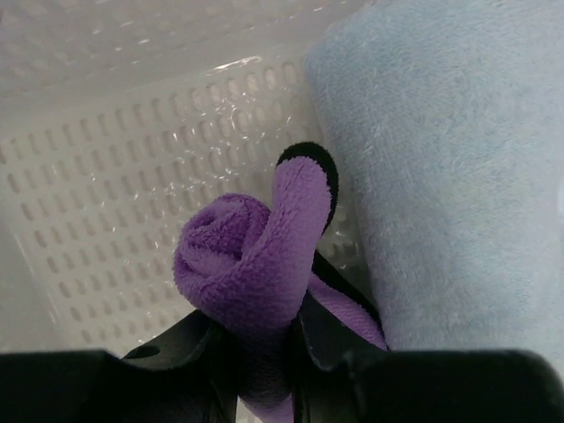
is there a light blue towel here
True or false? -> True.
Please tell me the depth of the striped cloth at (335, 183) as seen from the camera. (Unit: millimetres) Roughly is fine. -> Striped cloth not found.
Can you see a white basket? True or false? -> True.
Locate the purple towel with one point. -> (241, 268)
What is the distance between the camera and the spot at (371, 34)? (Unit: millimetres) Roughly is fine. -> 120
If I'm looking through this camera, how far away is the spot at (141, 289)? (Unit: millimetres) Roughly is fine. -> 195
